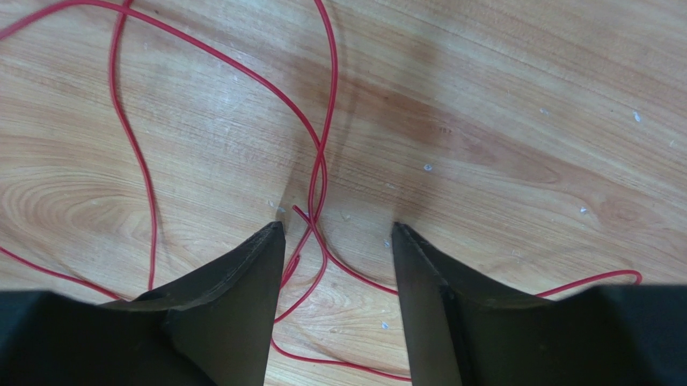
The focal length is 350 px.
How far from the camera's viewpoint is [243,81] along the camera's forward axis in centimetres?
12.1

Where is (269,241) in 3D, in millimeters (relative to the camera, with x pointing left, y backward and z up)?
(24, -118, -17)

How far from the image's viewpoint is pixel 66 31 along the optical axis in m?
0.12

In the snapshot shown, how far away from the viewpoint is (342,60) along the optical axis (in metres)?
0.12

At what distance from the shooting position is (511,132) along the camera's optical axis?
0.417ft

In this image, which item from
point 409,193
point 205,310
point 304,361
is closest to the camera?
point 205,310

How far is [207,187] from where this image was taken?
0.14 meters

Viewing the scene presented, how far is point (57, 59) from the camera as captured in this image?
11.9 cm

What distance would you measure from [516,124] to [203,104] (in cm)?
11.4

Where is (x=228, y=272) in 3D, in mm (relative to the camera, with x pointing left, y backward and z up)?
(29, -91, -21)

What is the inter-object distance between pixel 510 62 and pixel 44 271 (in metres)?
0.23

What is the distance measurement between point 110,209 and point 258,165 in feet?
0.24

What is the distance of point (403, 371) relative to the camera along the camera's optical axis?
202 mm

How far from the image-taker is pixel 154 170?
0.14 metres

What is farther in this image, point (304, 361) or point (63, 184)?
point (304, 361)

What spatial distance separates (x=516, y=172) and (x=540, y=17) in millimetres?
55

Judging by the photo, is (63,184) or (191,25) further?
(63,184)
